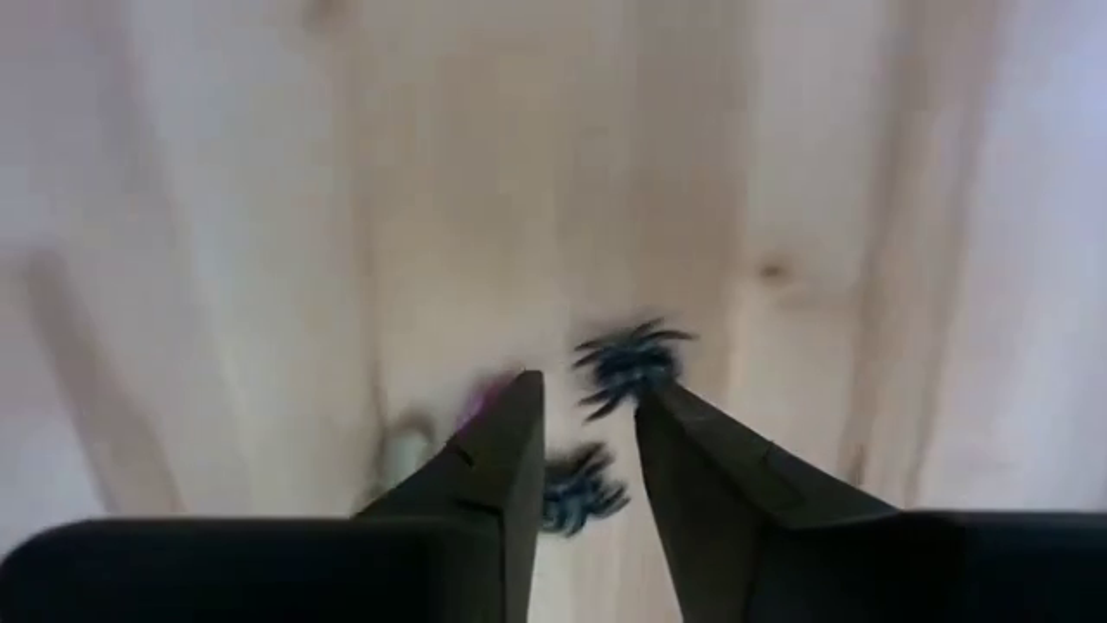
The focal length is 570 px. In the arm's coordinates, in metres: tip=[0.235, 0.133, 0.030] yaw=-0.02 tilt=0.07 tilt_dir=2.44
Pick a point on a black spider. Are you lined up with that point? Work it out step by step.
Black spider: at (582, 499)
Spot straight below the gripper: (599, 334)
Offset right in the picture: about -0.004 m
Offset up in the picture: about -0.048 m
Picture right, in the arm's axes = (cos(yaw), sin(yaw)) = (cos(-0.02), sin(-0.02)) = (1.000, -0.020)
Picture up, in the arm's axes = (-sin(yaw), cos(yaw)) = (0.020, 1.000)
Move = offset right * picture right + offset up * picture up = -0.004 * (1.000, -0.020) + (-0.048) * (0.020, 1.000) = (-0.005, -0.048) m
Goal = tip + move = (0.235, 0.133) + (-0.005, -0.048) = (0.230, 0.085) m
Distance to move = sqrt((-0.005)^2 + (-0.048)^2) = 0.048 m
Lined up (within 0.02 m)? 0.048 >= 0.02, so no
